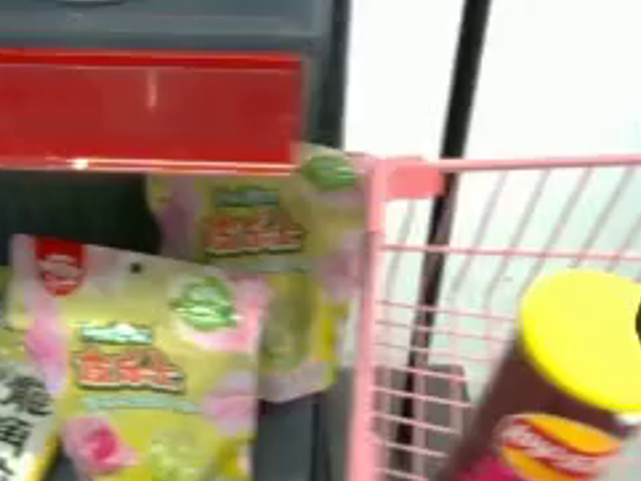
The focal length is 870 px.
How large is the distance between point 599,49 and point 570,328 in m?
1.85

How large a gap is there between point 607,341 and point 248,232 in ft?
1.09

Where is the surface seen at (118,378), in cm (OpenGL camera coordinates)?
(-13.0, -9.0, -54.7)

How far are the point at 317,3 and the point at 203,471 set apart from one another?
0.37 metres

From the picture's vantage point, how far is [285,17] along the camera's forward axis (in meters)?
0.30

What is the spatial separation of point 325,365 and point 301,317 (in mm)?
60

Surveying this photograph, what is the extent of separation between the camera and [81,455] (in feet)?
1.91

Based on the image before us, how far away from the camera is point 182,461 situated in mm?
569

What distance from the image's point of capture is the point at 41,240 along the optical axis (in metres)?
0.54

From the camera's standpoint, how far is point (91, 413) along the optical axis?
563 millimetres

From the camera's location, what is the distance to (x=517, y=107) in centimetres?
189.9

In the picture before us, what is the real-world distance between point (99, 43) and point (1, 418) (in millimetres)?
429

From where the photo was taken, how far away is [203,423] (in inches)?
21.64

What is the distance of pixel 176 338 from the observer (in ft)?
1.72

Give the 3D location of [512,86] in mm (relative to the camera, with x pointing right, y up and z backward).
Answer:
(399, 318, -1949)

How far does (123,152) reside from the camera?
29.4 centimetres

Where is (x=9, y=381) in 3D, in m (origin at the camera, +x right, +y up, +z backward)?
(-0.242, -0.110, -0.655)

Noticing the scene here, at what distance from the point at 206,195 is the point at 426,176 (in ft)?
0.53
